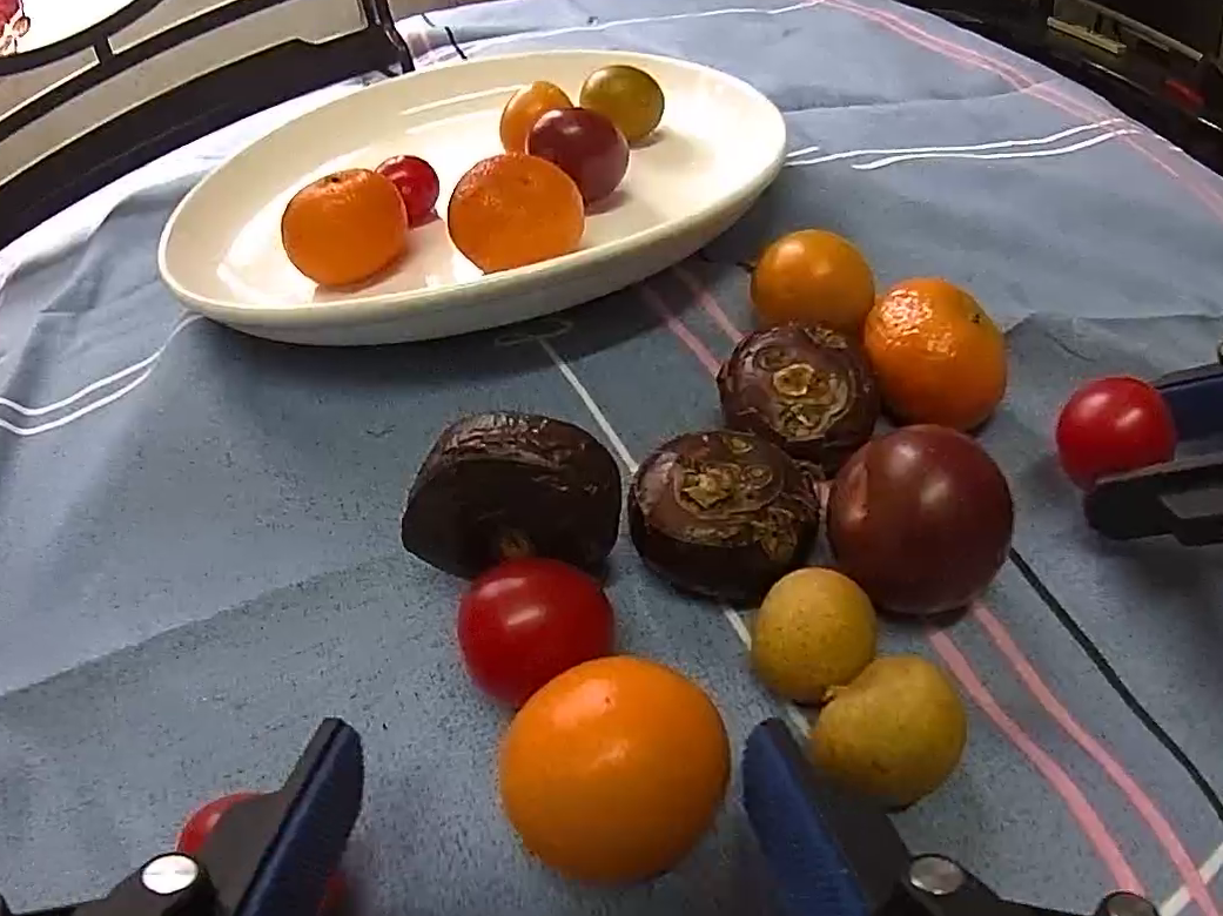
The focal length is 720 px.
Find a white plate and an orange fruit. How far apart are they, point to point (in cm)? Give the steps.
White plate: pixel (700, 169), depth ≈ 26.1 cm
Orange fruit: pixel (616, 758), depth ≈ 10.6 cm
Offset across the image ≈ 19.4 cm
Depth offset = 26.1 − 10.6 = 15.5 cm
Total distance = √(offset across the image² + depth offset²) = √(19.4² + 15.5²) = 24.8 cm
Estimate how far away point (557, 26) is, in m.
0.464
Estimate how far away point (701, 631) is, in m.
0.151
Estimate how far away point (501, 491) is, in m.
0.138
